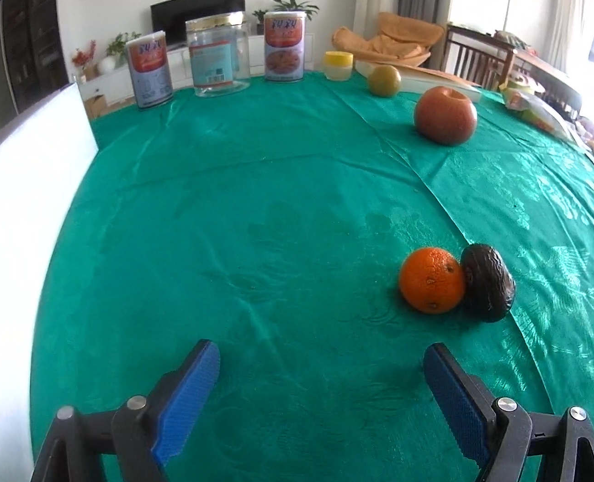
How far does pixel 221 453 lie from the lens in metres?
0.086

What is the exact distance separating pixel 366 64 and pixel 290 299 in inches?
18.58

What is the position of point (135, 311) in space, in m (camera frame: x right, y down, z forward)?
(-0.088, 0.036, 0.131)

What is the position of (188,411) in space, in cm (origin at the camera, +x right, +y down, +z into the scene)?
(-3.8, 5.6, 7.7)

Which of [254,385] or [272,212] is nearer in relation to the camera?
[254,385]

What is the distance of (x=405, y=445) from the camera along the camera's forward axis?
85mm

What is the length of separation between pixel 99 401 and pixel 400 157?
0.277 metres

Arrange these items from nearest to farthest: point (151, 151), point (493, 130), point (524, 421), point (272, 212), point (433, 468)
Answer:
point (524, 421), point (433, 468), point (272, 212), point (151, 151), point (493, 130)

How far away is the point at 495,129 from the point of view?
0.318 metres

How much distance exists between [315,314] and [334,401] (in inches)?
1.69

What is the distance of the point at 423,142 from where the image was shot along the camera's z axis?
25.6cm

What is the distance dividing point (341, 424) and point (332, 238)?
102 millimetres

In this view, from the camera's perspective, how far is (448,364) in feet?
0.279

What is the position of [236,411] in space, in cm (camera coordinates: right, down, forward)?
(-2.6, 6.9, 9.9)

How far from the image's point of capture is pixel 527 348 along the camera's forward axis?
107 mm

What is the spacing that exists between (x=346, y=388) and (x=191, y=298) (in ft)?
0.288

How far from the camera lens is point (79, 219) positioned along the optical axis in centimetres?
18.9

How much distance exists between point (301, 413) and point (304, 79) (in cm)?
46.4

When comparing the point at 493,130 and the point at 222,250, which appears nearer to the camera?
the point at 222,250

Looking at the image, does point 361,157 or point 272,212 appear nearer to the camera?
point 272,212

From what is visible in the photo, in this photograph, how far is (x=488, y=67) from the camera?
1.416 m

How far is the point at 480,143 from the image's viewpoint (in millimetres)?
273

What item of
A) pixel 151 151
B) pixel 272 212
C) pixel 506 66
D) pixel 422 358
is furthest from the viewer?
pixel 506 66
